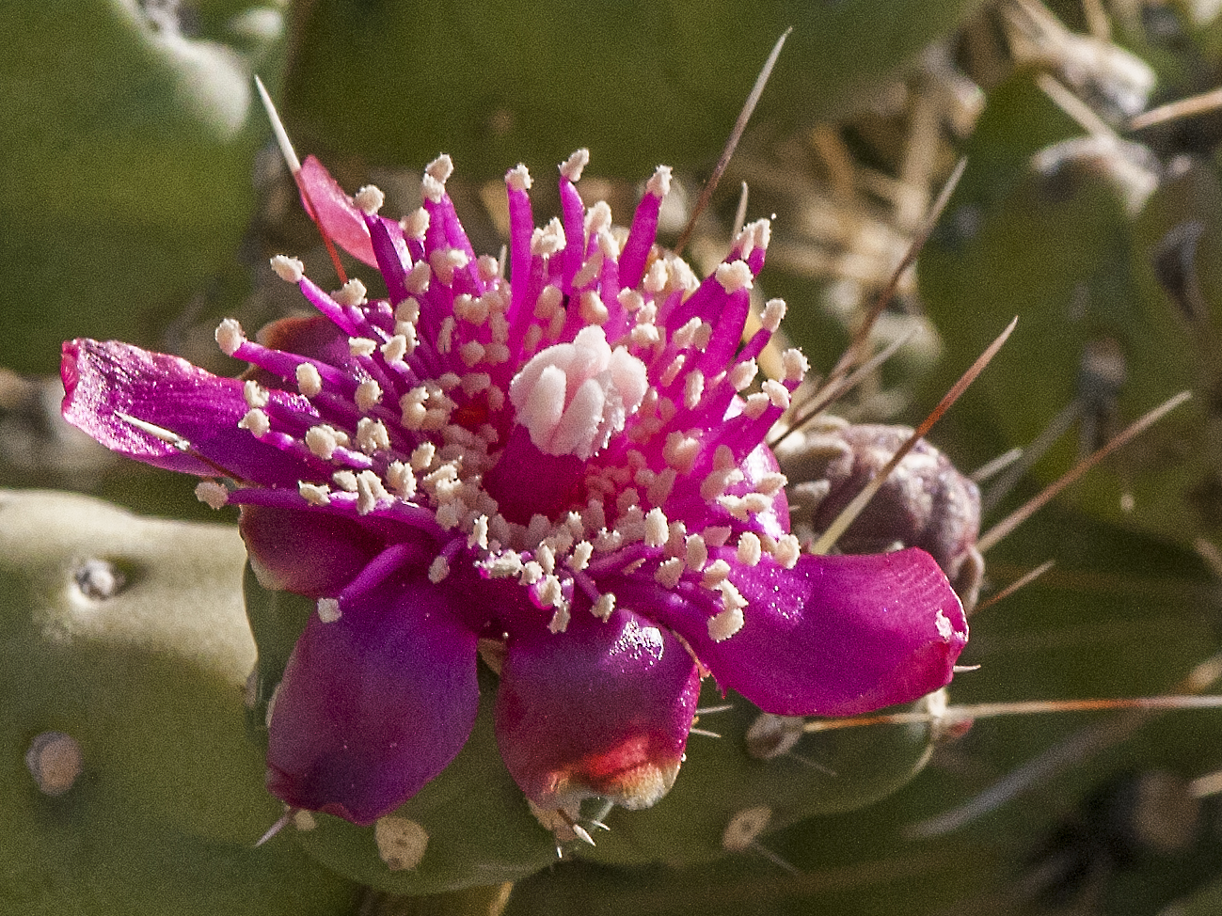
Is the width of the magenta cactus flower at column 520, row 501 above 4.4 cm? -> Nope.
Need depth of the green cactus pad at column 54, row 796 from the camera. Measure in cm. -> 10.0 cm.
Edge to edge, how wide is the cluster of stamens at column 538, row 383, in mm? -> 19 mm.
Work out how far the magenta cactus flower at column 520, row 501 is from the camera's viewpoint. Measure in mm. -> 88 mm.
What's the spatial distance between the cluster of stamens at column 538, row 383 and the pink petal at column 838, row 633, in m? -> 0.012 m.
